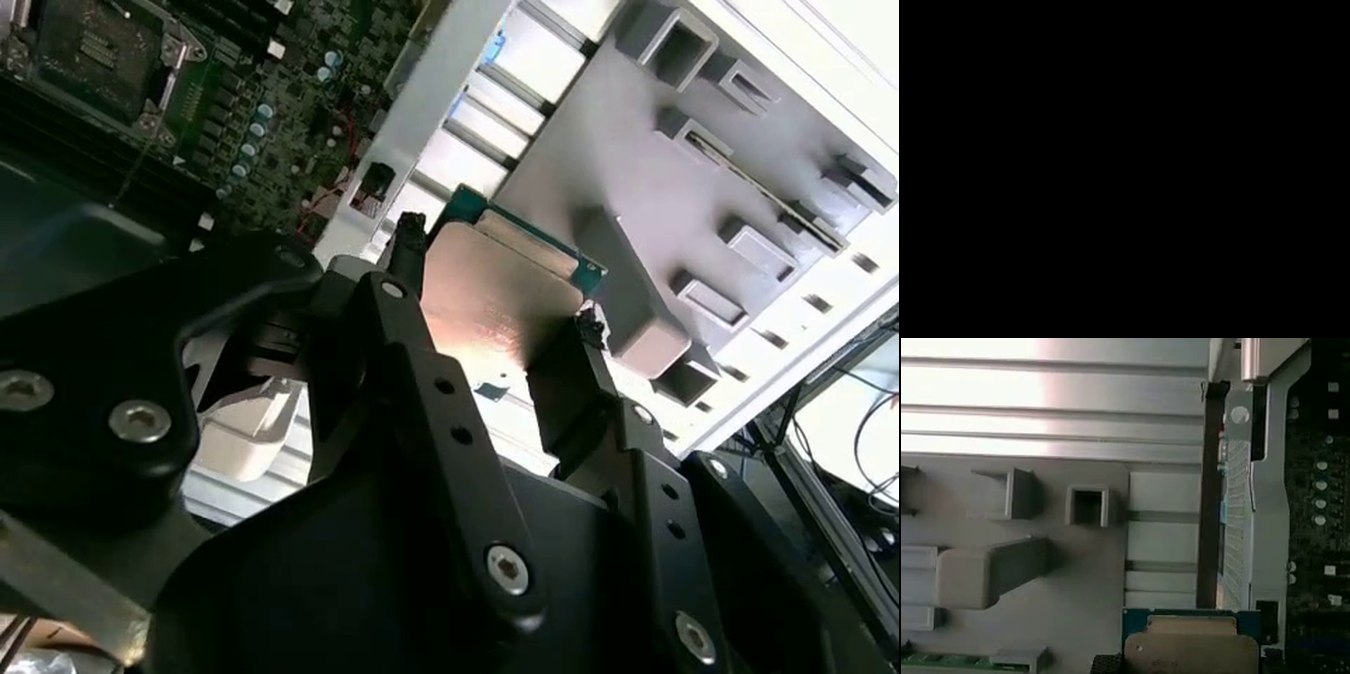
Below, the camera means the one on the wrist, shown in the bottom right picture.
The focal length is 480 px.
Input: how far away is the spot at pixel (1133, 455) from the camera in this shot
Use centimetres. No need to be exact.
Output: 39 cm
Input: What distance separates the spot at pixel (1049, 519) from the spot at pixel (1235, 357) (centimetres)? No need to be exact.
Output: 19 cm
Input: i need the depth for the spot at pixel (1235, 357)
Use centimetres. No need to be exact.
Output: 27 cm
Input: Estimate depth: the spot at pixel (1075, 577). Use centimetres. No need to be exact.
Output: 39 cm
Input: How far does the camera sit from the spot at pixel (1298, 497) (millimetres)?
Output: 354 mm
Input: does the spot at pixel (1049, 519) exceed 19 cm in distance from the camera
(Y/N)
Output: Y
